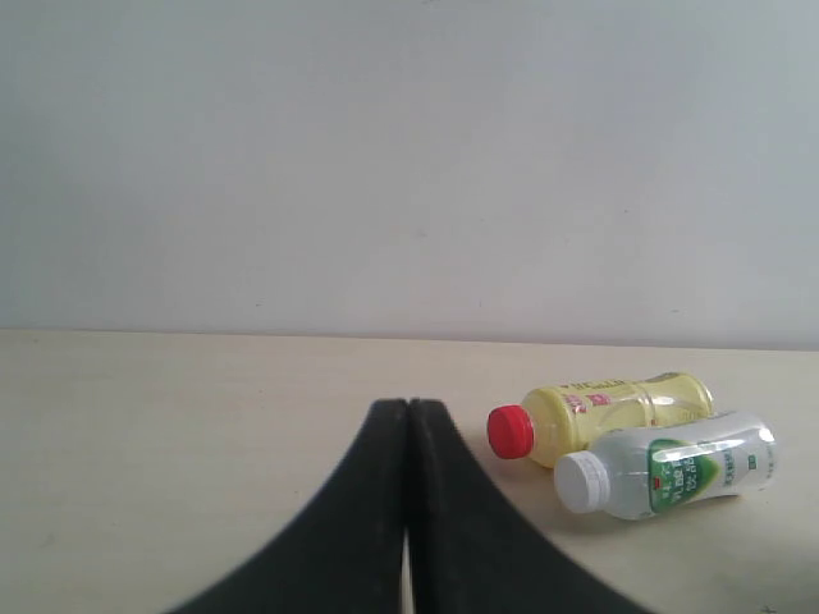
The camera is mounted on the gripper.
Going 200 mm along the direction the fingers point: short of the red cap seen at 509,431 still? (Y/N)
Y

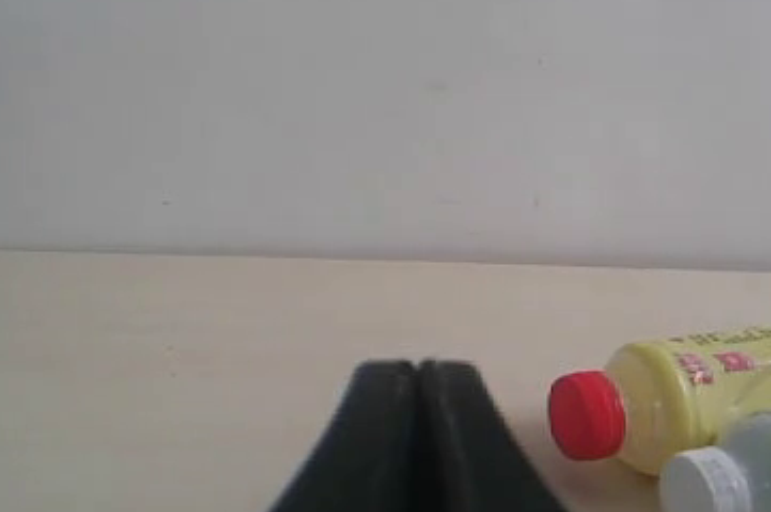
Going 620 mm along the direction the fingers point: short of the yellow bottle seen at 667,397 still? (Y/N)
N

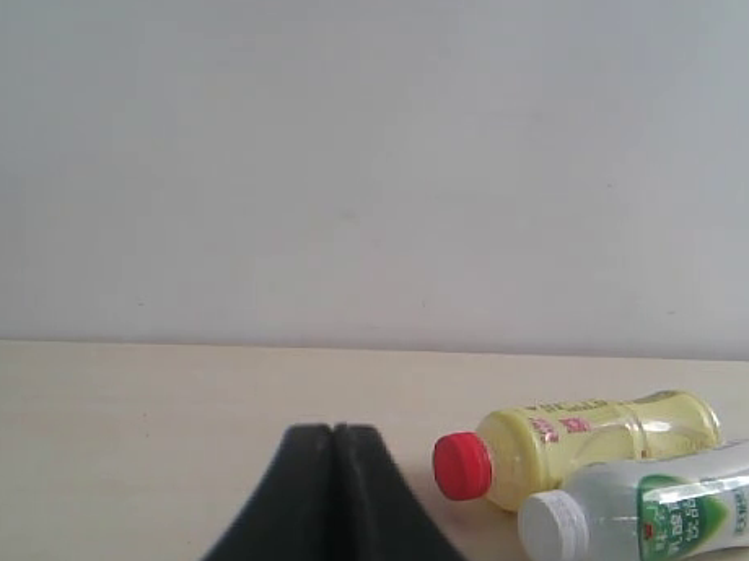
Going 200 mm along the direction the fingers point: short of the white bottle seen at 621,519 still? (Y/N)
Y

